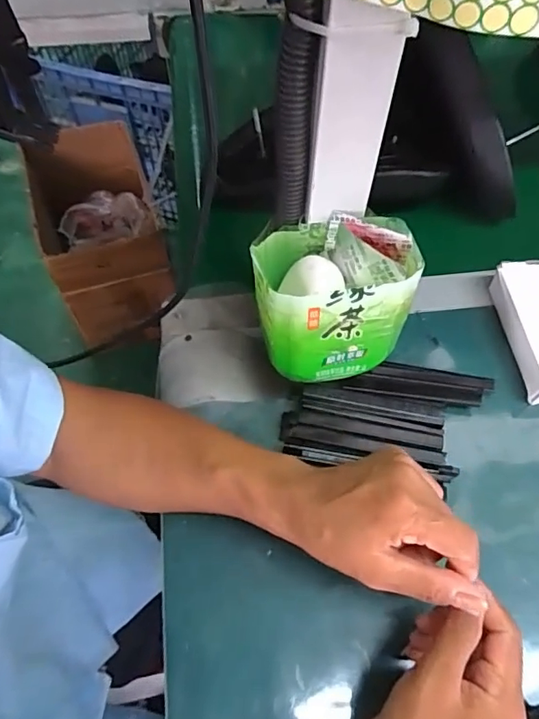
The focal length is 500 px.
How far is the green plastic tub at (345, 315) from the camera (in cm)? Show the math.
Opposite edges: (251, 264), (424, 264)
Physical size ≈ 12.4 cm
Size in pixels = 424 - 251 = 173 px
Depth = focal length * physical size / size in pixels = 500 * 12.4 / 173 = 35.8 cm
